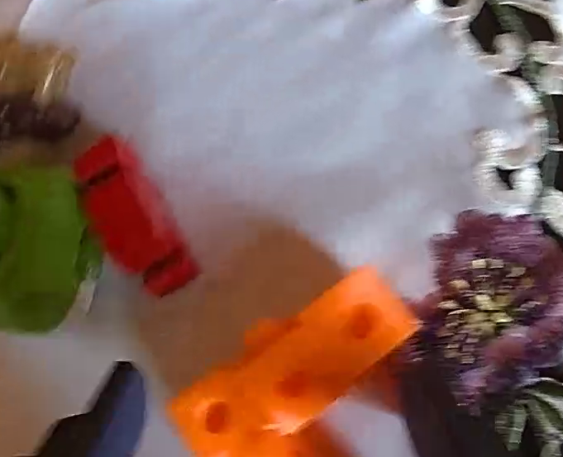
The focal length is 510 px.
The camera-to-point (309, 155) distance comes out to 6.1 in.
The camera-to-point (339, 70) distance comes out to 6.5 in.
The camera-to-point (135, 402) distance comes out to 3.9 in.
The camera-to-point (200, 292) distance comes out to 5.7 in.
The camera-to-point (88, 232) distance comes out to 5.5 in.
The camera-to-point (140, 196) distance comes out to 5.1 in.
